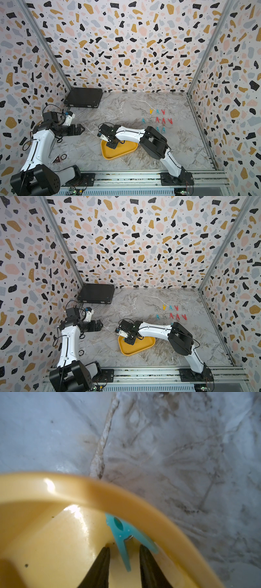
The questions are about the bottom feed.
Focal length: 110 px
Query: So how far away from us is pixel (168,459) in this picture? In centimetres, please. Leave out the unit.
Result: 9.1
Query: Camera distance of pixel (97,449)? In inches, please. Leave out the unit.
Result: 3.3
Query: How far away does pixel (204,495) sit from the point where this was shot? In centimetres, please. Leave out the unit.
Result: 10.0
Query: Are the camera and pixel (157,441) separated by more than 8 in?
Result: no
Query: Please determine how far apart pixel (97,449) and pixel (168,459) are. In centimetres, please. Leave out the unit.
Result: 5.8
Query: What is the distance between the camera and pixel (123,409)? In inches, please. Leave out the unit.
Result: 3.2
